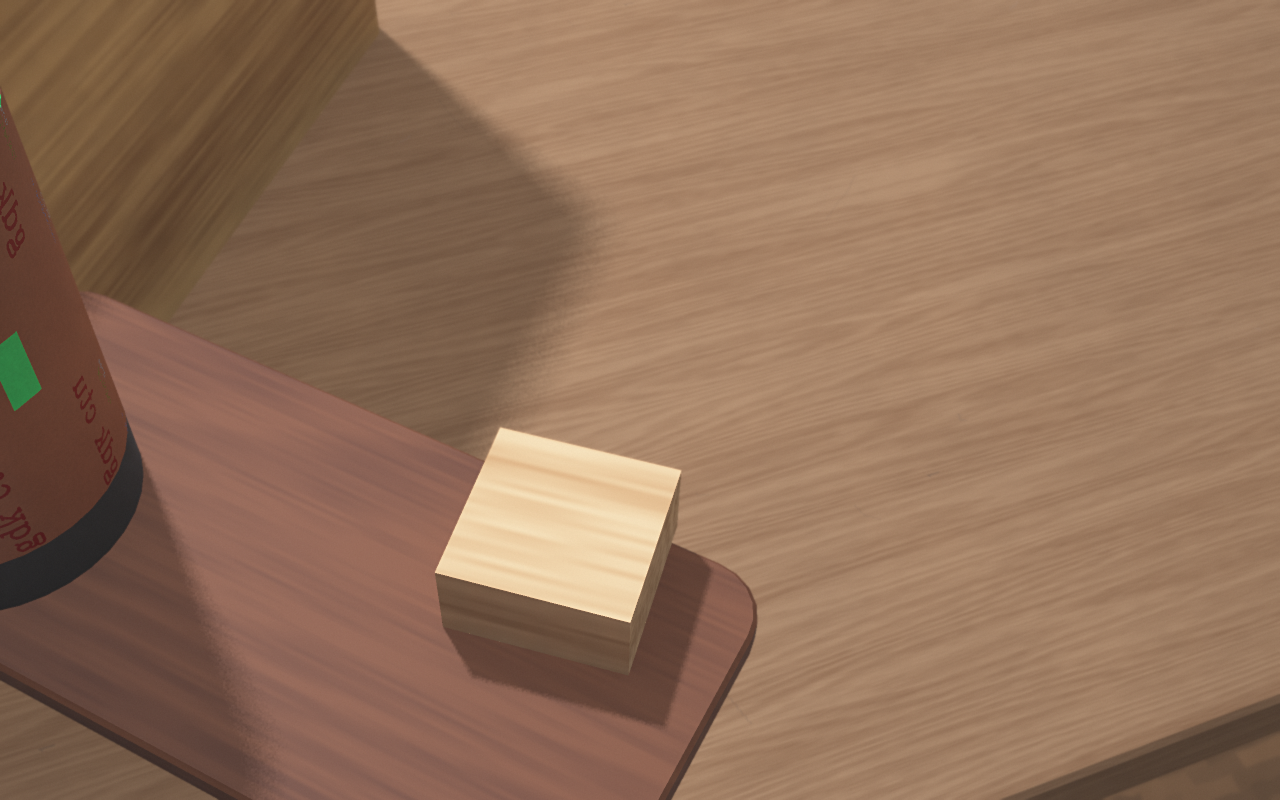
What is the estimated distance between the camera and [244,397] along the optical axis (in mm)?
336

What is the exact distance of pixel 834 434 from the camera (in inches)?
20.39

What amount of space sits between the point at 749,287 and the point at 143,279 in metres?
0.23

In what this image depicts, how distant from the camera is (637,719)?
285 millimetres

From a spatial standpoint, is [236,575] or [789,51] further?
[789,51]

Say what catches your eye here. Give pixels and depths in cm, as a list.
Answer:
- block (560,550): 28.6 cm

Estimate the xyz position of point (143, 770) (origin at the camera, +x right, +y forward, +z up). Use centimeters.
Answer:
(-14.7, 42.8, -11.0)

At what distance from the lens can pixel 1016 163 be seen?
2.027 feet

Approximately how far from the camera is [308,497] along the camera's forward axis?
0.32 meters

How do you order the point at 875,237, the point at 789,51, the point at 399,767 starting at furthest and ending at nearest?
the point at 789,51 → the point at 875,237 → the point at 399,767

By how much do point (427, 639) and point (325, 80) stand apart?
1.280ft

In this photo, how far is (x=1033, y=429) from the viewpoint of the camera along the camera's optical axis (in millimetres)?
522

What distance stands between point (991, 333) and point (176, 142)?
0.31 meters

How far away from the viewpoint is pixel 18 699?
44.2 centimetres

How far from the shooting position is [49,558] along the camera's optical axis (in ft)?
0.96

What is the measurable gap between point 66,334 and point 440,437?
24.4 cm

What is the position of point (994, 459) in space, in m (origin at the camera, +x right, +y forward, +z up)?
(0.126, 0.512, -0.021)
